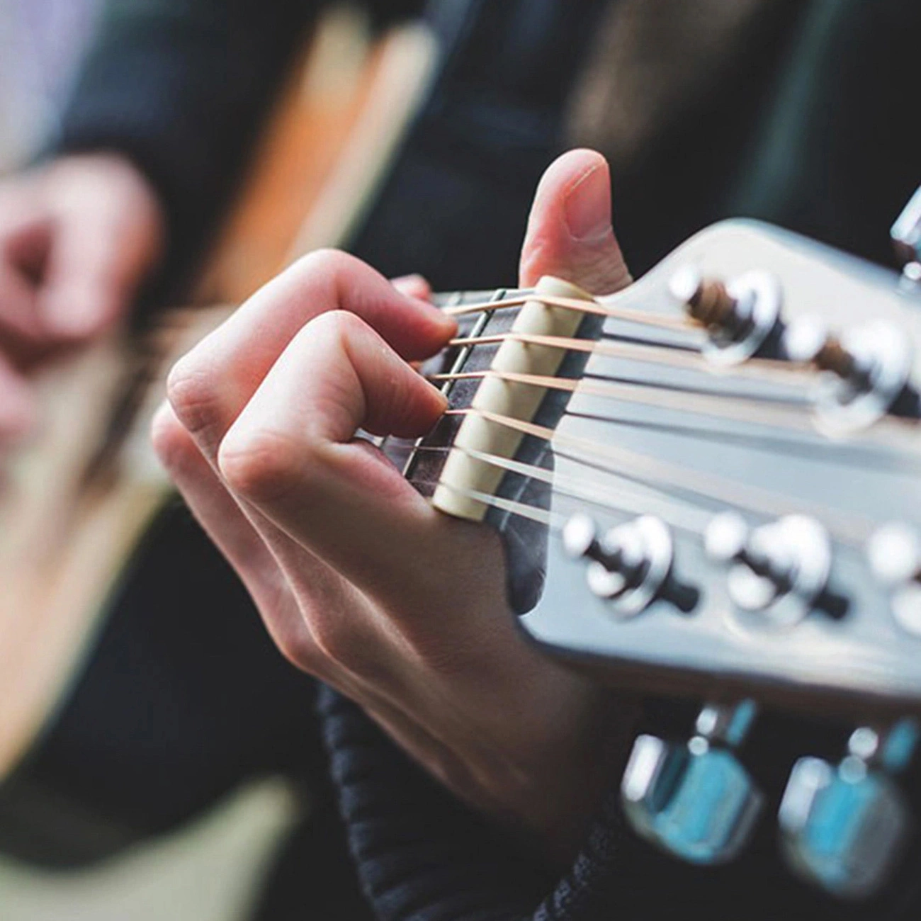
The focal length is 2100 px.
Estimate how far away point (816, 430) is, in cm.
32.5
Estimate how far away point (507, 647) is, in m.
0.417
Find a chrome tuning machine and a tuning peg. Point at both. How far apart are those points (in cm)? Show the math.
Chrome tuning machine: at (694, 788), depth ~ 32.5 cm
Tuning peg: at (848, 812), depth ~ 29.9 cm
Offset in the image plane ~ 1.9 cm
Depth offset = 32.5 - 29.9 = 2.6 cm
Distance = sqrt(offset in the image plane**2 + depth offset**2) = sqrt(1.9**2 + 2.6**2) = 3.2 cm
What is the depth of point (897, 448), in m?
0.313
